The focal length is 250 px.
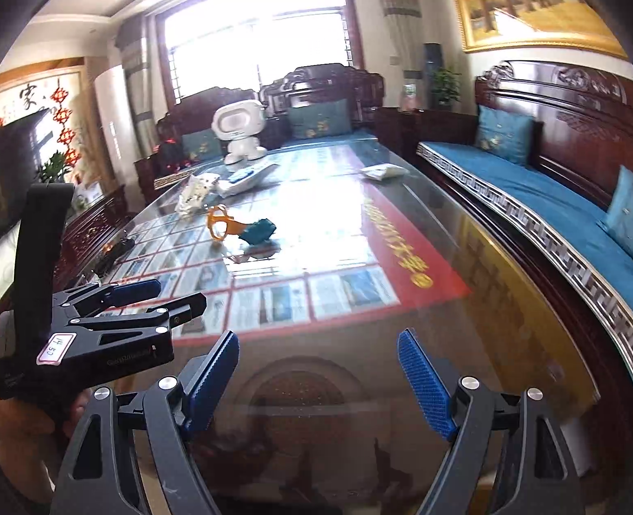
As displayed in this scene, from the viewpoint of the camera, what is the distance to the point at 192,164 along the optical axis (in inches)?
76.59

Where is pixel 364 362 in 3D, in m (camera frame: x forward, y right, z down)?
(0.219, 0.046, 0.099)

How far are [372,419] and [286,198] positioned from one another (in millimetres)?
511

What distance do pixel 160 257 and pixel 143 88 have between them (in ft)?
8.61

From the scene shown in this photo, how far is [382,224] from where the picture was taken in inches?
16.89

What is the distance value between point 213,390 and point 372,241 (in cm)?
34.2

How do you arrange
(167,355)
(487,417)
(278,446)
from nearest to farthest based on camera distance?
1. (487,417)
2. (167,355)
3. (278,446)

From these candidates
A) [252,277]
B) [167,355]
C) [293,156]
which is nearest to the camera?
[167,355]

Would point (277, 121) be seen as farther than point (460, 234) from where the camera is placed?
Yes

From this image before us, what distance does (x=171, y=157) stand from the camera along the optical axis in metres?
1.77

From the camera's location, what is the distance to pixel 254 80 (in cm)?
193.8

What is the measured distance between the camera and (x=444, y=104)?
1.59 m

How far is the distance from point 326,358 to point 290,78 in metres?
2.36

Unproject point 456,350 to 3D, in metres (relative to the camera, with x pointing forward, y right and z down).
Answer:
(0.209, 0.140, 0.091)

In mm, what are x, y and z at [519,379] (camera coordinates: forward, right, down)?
(161, 198, 115)

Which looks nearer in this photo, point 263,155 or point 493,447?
point 493,447

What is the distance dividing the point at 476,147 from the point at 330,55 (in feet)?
5.18

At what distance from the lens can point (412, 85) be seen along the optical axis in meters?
1.52

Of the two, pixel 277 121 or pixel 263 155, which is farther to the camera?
pixel 277 121

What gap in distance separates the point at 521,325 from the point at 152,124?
9.858ft

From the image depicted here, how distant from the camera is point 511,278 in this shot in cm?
27.1

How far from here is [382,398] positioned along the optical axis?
0.608 feet

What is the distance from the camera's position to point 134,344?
9.9 centimetres
